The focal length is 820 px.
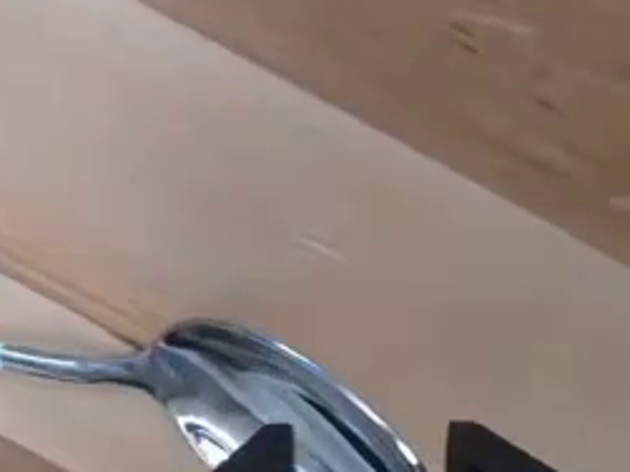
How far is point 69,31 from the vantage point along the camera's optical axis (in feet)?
0.361

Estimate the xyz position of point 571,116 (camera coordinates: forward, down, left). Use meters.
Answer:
(0.100, -0.014, -0.031)

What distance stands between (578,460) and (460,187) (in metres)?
0.050

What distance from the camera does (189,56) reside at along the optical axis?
10.8cm

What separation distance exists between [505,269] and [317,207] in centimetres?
2.7

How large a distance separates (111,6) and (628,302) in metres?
0.079

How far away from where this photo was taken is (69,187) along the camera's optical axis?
0.397ft

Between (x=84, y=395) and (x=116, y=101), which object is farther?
(x=84, y=395)

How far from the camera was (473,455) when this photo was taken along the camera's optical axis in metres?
0.091

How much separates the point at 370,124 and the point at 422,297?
0.088 feet

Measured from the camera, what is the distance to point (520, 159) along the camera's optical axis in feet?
0.341

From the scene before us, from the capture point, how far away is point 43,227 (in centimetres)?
12.5

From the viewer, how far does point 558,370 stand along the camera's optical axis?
11.8 cm

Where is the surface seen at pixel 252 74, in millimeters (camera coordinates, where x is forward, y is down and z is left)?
(107, -21, 8)

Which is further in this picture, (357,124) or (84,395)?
(84,395)

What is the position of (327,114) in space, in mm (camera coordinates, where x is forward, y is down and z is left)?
(107, -15, -2)

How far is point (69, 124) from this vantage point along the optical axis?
0.116 m

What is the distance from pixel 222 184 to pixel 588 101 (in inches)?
1.95

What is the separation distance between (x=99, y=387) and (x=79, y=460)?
20 mm

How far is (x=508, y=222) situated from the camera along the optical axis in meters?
0.108
